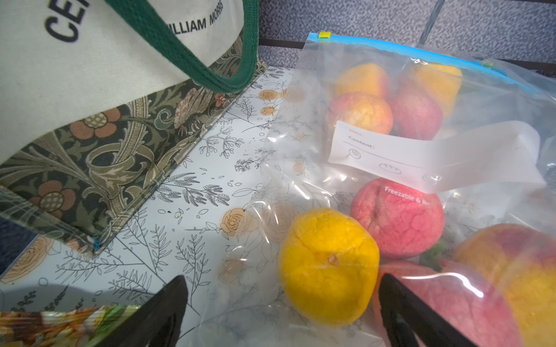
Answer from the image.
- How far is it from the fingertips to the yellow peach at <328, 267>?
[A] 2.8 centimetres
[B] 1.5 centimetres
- [A]
